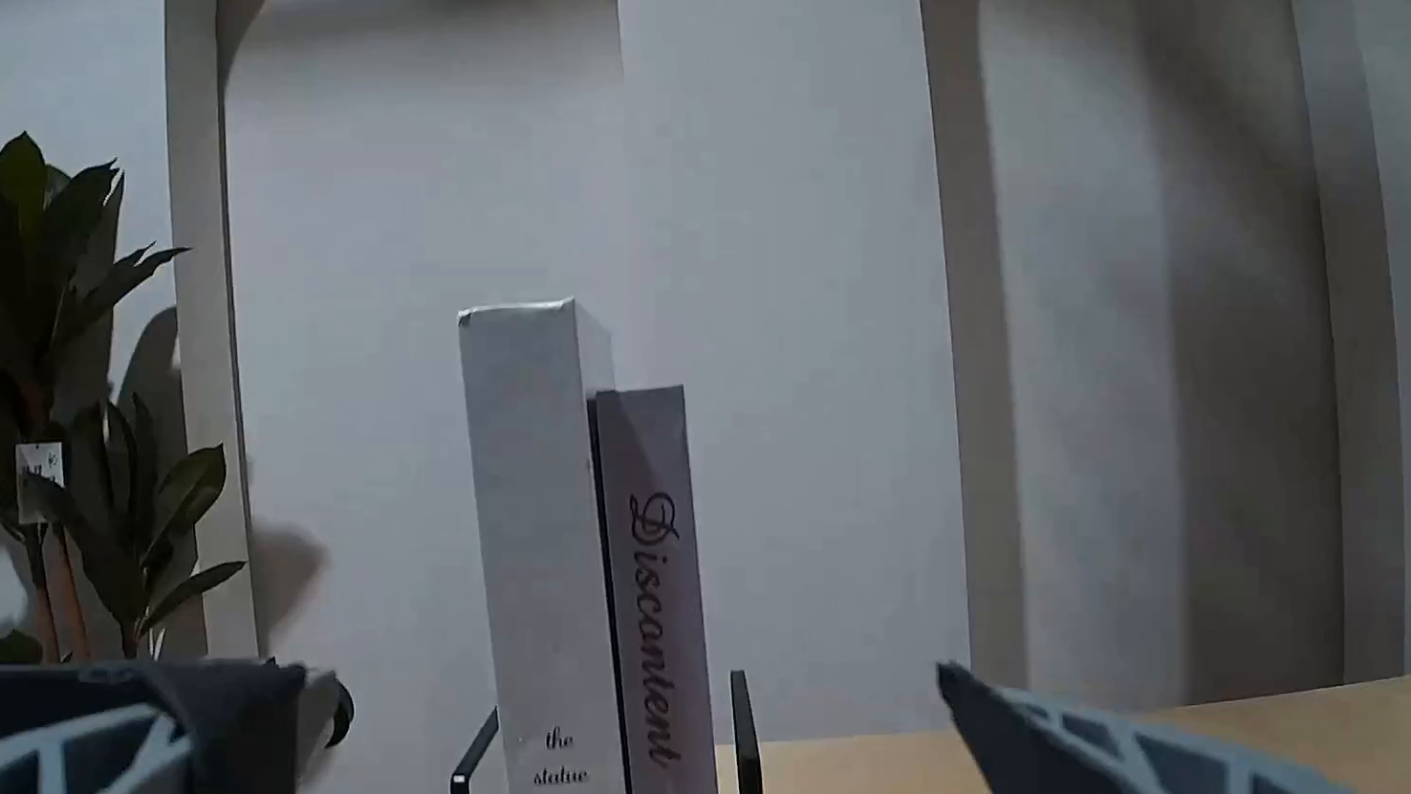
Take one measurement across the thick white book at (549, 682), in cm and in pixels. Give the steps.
True size ≈ 4.1 cm
Edges: (496, 687), (616, 678)
Apparent size = √((616 - 496)² + (687 - 678)²) = 120 px
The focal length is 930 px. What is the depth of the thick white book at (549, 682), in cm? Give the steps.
Distance = focal length × true size / apparent size = 930 × 4.1 / 120 = 31.8 cm
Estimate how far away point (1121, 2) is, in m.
1.633
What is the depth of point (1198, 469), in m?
1.643
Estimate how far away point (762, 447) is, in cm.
150.4
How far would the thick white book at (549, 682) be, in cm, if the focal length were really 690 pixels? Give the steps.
Distance = focal length × true size / apparent size = 690 × 4.1 / 120 = 23.6 cm
